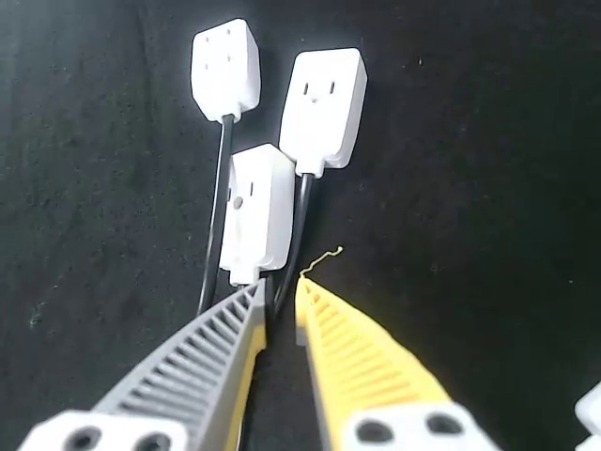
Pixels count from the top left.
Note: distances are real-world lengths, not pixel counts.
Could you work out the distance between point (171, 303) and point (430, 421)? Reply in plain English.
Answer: I get 13.6 cm.
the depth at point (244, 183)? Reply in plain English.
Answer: 16.9 cm or so.
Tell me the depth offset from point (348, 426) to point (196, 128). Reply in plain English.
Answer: That's about 14.3 cm.
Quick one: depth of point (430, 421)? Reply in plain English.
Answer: Somewhere near 7.5 cm.
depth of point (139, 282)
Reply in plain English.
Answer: I'd estimate 19.6 cm.
